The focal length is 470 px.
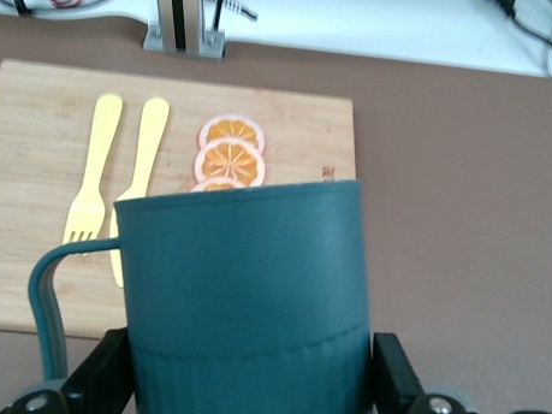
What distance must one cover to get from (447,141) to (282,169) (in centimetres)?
17.4

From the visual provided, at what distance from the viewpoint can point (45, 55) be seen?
1.489ft

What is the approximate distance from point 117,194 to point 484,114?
36.5 cm

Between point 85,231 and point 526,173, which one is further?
point 526,173

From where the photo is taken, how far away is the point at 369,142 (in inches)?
17.17

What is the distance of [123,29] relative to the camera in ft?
1.569

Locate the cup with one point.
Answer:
[242, 303]

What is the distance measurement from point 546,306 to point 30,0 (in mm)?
595

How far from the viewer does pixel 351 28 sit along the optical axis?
54.1 centimetres

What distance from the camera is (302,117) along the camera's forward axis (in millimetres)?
426

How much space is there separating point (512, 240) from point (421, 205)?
0.082m

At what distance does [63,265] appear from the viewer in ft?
1.086

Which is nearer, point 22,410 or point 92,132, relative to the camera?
point 22,410

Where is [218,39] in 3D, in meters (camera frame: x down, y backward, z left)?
(-0.175, -0.479, 0.060)

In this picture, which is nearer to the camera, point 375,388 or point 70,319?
point 375,388

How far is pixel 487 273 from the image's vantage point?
37.7cm

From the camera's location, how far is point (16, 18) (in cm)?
47.9

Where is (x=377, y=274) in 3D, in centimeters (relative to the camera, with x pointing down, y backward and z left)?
(5.3, -36.5, -7.9)
